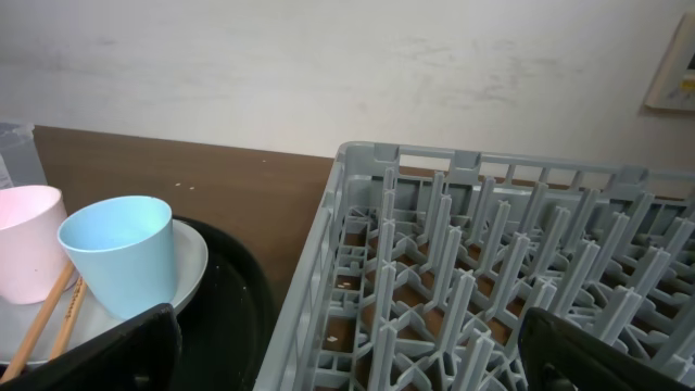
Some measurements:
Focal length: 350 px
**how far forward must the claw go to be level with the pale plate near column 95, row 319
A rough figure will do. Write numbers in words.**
fifteen centimetres

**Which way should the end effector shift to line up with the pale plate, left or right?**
left

